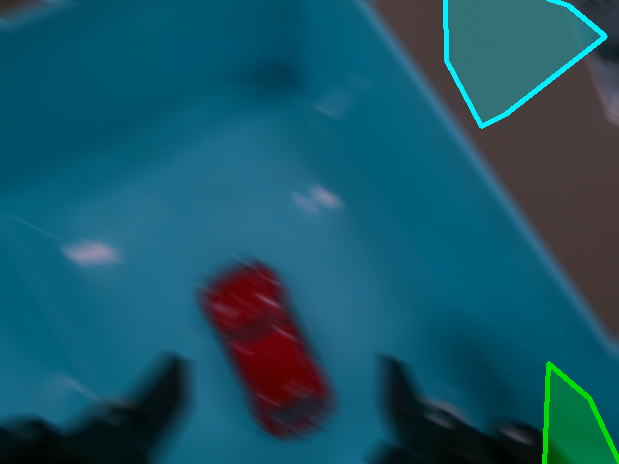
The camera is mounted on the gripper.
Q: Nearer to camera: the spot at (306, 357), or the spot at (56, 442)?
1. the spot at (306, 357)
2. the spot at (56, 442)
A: 2
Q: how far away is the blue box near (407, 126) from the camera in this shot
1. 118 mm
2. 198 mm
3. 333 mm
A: 2
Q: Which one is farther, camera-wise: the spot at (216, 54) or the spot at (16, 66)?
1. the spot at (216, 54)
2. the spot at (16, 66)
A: 1
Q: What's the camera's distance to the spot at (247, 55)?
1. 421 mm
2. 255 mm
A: 2
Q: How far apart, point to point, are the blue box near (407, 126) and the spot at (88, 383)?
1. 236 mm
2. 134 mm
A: 1
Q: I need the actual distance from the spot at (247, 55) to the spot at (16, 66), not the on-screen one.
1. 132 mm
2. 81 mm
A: 1
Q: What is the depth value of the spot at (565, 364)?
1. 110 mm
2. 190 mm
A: 2
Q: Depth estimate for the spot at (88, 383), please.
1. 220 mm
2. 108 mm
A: 1
